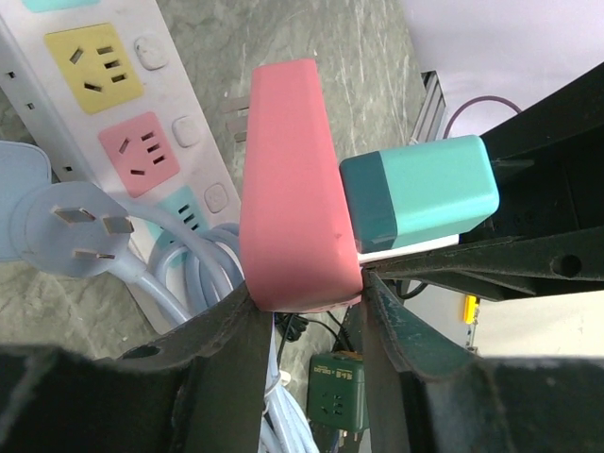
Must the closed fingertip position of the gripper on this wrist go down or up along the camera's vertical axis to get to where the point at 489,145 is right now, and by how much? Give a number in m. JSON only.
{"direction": "up", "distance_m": 0.051}

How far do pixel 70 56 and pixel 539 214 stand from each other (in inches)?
8.50

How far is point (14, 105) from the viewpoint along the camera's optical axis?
0.187m

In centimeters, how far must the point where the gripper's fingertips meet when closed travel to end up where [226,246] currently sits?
8.6

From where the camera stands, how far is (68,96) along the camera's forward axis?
0.181 meters

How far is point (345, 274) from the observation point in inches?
4.29

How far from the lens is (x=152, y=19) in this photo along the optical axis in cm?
21.4

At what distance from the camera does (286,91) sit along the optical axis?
6.77 inches

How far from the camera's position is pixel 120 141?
200 millimetres

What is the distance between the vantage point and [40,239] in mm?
152

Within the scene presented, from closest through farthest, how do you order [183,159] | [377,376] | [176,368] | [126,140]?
[176,368], [377,376], [126,140], [183,159]

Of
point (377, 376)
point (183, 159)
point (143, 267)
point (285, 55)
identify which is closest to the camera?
point (377, 376)

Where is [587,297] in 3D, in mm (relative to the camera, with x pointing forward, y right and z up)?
(1364, 1021, -255)

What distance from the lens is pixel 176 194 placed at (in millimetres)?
225

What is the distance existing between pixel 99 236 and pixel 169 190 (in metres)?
0.066

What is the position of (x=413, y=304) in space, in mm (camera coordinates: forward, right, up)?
(596, 168, -116)

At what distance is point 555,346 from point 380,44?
61.81 inches

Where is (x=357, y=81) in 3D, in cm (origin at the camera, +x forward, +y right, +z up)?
(45.6, 6.3, 16.3)

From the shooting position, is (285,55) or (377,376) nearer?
(377,376)

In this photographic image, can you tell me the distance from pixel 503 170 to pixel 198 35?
216mm

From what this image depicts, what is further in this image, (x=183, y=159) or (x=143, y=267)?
(x=183, y=159)

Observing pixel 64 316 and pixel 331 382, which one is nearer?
pixel 64 316

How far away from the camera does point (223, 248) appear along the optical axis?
8.68 inches

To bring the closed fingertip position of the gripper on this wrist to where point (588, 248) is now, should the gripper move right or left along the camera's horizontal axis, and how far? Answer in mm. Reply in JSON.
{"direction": "right", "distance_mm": 92}

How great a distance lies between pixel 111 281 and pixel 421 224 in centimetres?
17.9

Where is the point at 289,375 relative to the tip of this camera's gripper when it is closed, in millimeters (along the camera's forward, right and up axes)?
(198, -17, -108)

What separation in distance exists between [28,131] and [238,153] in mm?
137
